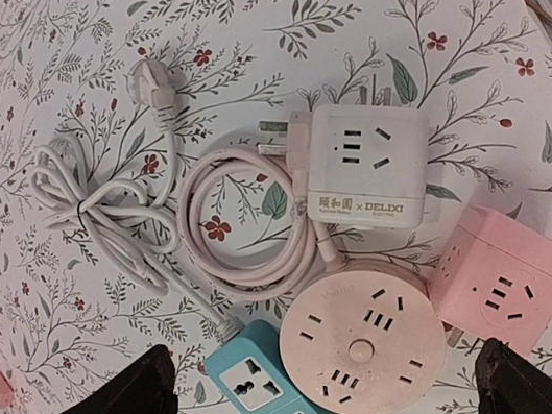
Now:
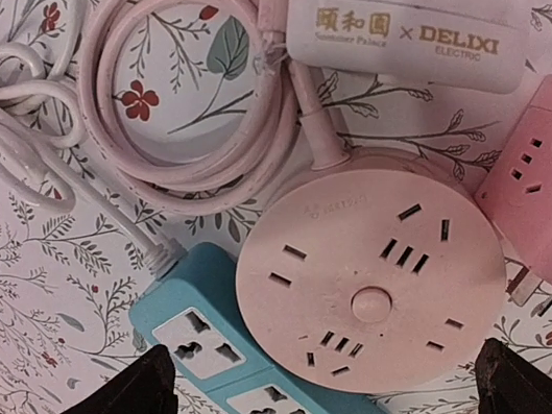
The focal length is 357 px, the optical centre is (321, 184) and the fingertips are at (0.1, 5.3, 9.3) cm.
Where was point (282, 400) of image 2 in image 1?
out of view
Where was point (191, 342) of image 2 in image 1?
[246, 381]
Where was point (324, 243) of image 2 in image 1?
[331, 313]
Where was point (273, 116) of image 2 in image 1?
[301, 241]
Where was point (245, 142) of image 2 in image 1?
[286, 257]
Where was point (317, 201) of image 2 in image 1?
[326, 289]
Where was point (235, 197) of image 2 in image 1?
[279, 290]
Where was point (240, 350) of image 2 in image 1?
[279, 385]
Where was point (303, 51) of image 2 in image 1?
[314, 215]
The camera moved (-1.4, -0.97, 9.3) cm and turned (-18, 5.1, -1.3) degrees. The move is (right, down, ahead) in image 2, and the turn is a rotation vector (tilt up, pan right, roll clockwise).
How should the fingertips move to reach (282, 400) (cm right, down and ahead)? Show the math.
Match in image 1: out of view, so can't triangulate
Estimated depth: about 14.2 cm
Right of the camera: about -1.8 cm
Down from the camera: about 9.9 cm
Offset = (right, down, depth) - fingertips = (-1.8, 9.9, 14.2) - (0.1, 5.3, 9.3) = (-1.9, 4.6, 4.9) cm
Between the fingers? no
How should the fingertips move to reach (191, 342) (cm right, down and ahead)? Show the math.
Match in image 1: (246, 381)
Lens distortion: too large to triangulate
Estimated depth: about 13.8 cm
Right of the camera: about -5.6 cm
Down from the camera: about 6.9 cm
Offset = (right, down, depth) - fingertips = (-5.6, 6.9, 13.8) - (0.1, 5.3, 9.3) = (-5.7, 1.6, 4.5) cm
Between the fingers? no
